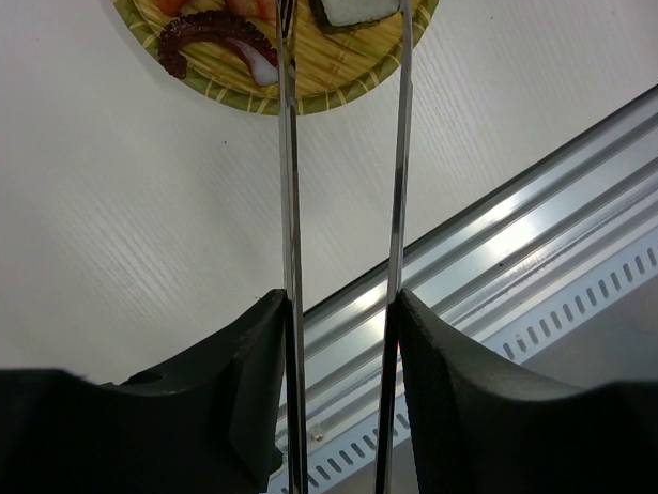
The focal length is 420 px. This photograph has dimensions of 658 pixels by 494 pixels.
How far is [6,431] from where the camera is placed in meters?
0.033

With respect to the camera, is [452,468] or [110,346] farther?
[110,346]

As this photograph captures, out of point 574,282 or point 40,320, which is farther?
point 574,282

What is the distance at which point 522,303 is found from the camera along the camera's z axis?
1.024 feet

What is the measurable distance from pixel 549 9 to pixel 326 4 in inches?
5.88

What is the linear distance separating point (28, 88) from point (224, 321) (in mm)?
174

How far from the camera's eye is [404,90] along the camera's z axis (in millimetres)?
249

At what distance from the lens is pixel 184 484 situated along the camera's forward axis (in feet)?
0.211

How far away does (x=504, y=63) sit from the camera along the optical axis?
259 mm

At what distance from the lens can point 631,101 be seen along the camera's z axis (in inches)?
10.98

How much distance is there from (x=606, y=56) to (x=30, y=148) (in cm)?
35.7

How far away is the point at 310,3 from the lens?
0.711ft

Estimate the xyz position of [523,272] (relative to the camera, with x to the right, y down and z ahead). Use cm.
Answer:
(14.4, 1.9, 30.5)

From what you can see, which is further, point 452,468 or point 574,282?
point 574,282

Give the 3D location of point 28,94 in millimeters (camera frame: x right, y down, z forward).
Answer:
(-163, -83, 227)

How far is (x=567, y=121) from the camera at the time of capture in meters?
0.276

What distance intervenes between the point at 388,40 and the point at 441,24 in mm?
42

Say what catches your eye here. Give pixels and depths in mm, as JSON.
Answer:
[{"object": "dark wrap", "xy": [353, 3], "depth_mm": 205}, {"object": "round woven plate", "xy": [311, 94], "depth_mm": 230}]
